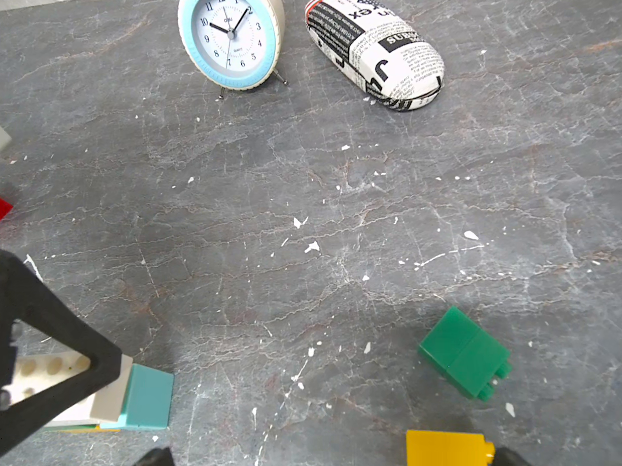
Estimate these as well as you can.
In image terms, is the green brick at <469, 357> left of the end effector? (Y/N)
N
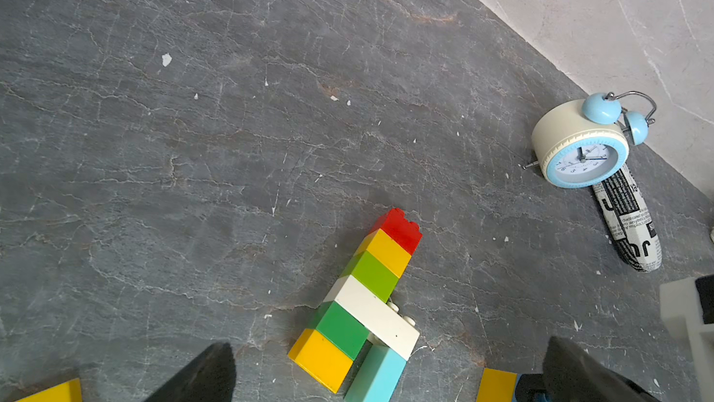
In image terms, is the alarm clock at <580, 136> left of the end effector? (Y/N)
N
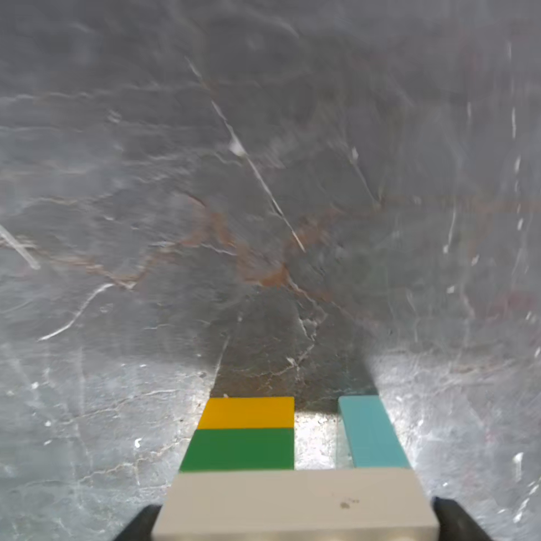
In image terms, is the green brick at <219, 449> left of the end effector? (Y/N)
Y
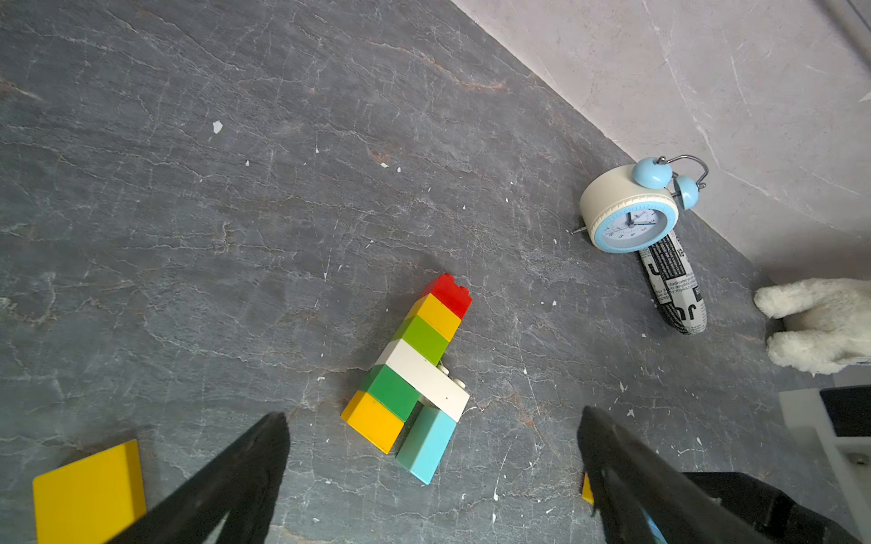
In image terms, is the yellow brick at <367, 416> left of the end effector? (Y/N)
Y
